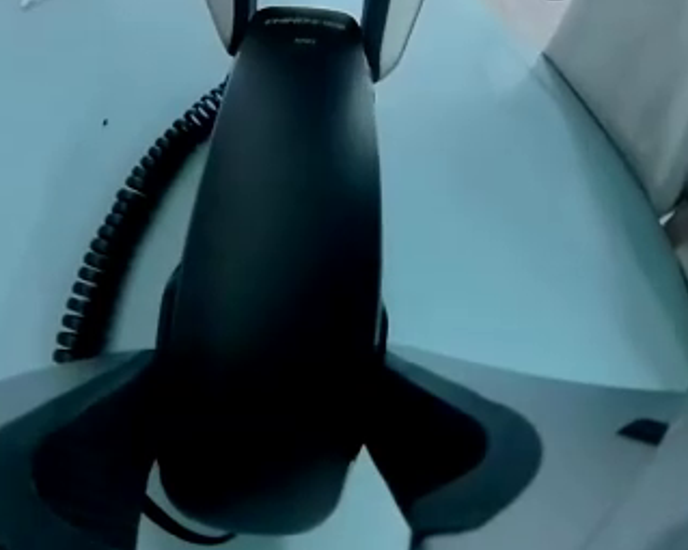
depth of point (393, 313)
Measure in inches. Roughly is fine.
around 5 inches
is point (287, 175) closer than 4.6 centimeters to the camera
no
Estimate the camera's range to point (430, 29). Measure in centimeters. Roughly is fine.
around 24 centimeters
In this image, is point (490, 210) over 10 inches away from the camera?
no
